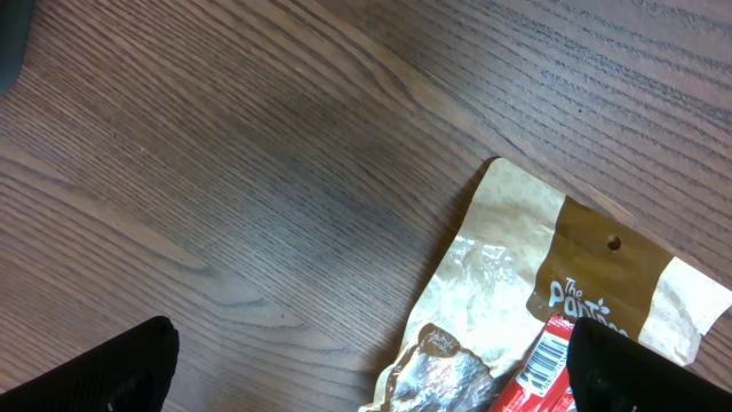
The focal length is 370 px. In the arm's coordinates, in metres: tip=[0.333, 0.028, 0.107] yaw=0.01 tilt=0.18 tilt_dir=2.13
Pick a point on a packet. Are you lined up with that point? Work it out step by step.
Packet: pixel (542, 258)
Where the gripper would land: (386, 207)
Offset right in the image ≈ 0.080 m
Offset up in the image ≈ -0.019 m
Image right, in the arm's axes = (cos(yaw), sin(yaw)) = (cos(0.01), sin(0.01)) = (1.000, 0.010)
Image up, in the arm's axes = (-sin(yaw), cos(yaw)) = (-0.010, 1.000)
Move = offset right · image right + offset up · image up = 0.080 · (1.000, 0.010) + (-0.019) · (-0.010, 1.000) = (0.080, -0.018) m
Target = tip + move = (0.333, 0.028) + (0.080, -0.018) = (0.413, 0.010) m
Length of the move = √(0.080² + (-0.018)²) = 0.082 m
Lined up (within 0.02 m)? 0.082 ≥ 0.02, so no
